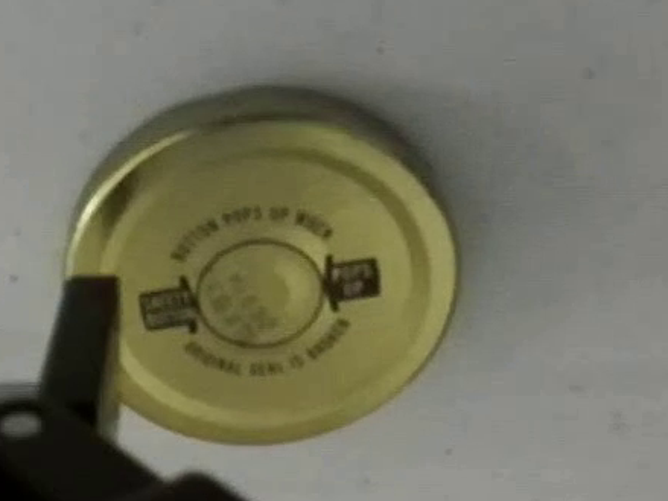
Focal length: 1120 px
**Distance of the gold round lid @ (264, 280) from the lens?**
19 cm

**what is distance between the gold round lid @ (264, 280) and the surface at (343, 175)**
2 cm

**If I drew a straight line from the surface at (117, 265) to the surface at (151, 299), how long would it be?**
1 cm

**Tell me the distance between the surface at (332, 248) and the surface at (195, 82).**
4 cm

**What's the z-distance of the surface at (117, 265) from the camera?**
18 cm

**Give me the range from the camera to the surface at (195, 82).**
17 cm

